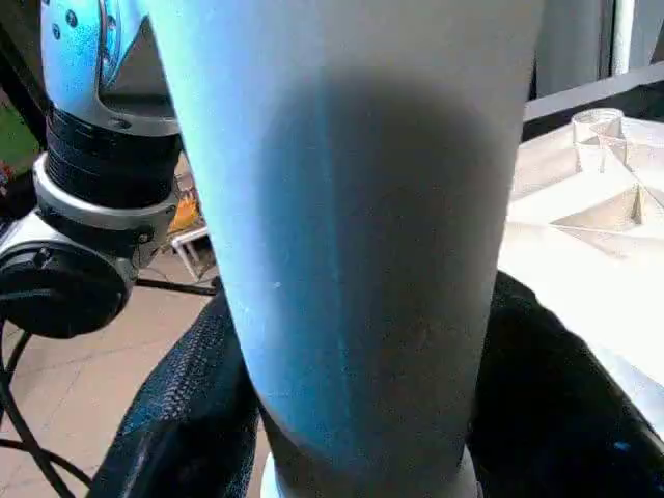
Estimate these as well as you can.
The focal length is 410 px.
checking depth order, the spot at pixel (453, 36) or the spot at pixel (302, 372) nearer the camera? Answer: the spot at pixel (453, 36)
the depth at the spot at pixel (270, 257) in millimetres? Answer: approx. 54 mm
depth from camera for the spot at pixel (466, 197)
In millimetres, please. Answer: approx. 51 mm
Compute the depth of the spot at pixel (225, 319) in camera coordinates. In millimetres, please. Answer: approx. 78 mm
